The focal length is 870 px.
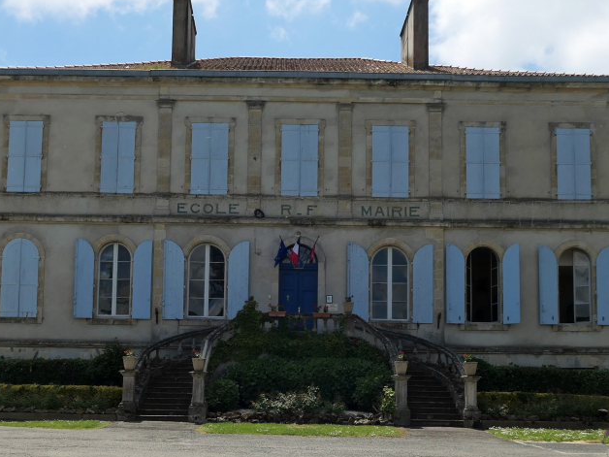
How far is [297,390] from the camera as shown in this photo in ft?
64.6

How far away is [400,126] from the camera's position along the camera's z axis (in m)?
24.5

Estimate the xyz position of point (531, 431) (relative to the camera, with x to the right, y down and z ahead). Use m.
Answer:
(4.66, 4.16, 17.96)

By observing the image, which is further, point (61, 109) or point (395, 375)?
point (61, 109)

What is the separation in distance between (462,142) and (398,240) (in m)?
3.32

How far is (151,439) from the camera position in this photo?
51.1ft

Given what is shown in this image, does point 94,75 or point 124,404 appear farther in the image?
point 94,75

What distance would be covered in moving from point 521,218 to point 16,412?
13972 mm

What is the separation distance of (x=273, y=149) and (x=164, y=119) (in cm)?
317

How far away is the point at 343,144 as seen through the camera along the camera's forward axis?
79.9ft

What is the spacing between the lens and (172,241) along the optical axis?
23.8m

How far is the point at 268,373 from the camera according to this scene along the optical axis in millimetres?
20015

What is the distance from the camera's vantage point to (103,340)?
925 inches

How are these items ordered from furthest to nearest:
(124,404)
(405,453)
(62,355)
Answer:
(62,355) > (124,404) > (405,453)

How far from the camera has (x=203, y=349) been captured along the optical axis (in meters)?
20.3

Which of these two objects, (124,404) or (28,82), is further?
(28,82)

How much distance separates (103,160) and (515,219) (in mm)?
11500

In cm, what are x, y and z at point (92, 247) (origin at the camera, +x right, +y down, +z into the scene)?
(-578, 53, 2382)

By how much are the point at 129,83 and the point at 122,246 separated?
15.0ft

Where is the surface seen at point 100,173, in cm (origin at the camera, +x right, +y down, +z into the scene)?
(-564, -153, 2416)

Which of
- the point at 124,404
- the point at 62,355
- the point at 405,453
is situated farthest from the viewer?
the point at 62,355

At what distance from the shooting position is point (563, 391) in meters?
21.6

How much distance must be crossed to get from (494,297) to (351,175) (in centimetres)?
519
